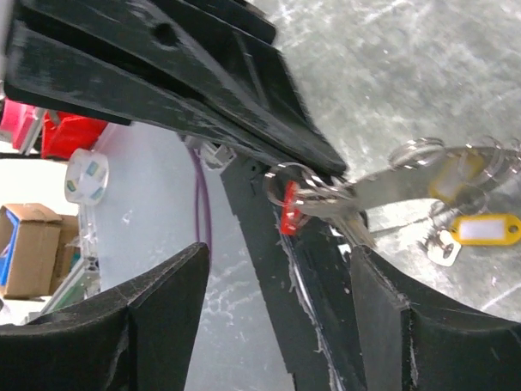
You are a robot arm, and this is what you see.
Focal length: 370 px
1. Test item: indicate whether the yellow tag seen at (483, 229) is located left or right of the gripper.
right
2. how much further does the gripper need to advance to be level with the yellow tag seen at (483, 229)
7.5 cm
